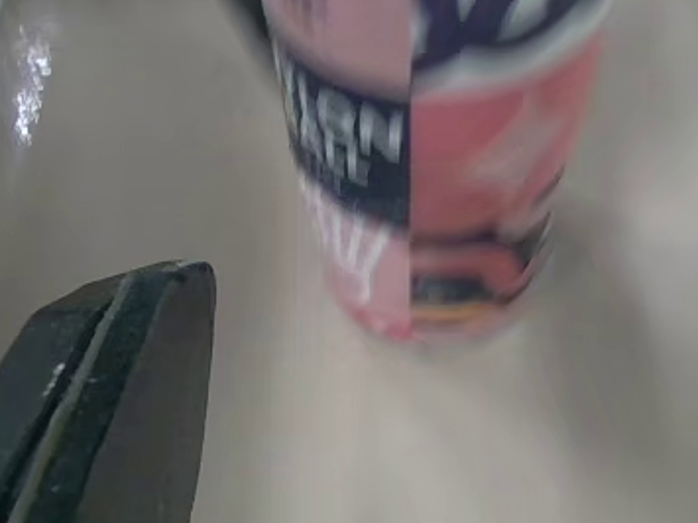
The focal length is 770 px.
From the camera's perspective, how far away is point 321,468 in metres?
0.171

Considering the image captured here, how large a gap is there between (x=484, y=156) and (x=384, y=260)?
0.036 m

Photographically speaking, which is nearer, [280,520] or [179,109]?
[280,520]

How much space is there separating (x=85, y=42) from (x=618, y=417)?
20.1cm

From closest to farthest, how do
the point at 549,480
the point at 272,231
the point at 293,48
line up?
the point at 293,48, the point at 549,480, the point at 272,231

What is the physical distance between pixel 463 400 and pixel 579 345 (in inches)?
1.24

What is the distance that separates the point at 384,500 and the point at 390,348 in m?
0.035

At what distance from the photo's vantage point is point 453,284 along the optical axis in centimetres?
16.1

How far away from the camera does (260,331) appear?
0.624 ft

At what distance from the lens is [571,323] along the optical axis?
0.185m

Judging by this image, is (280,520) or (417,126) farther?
(280,520)

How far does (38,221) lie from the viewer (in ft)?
0.705

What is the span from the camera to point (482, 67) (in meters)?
0.112

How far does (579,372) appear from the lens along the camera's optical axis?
0.582 ft

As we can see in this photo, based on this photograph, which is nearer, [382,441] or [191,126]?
[382,441]

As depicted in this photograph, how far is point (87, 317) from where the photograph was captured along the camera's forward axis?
0.075 m

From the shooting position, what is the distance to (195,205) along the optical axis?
21.3cm

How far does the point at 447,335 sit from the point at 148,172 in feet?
0.323

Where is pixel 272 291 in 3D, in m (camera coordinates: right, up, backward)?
(-0.019, -0.007, -0.196)

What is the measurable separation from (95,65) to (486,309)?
0.500 ft

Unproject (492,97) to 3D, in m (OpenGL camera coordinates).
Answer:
(0.022, 0.026, -0.117)

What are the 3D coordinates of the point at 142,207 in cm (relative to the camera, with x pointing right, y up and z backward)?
(-5.6, 1.5, -21.4)

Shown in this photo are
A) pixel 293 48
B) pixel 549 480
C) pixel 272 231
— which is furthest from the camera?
pixel 272 231
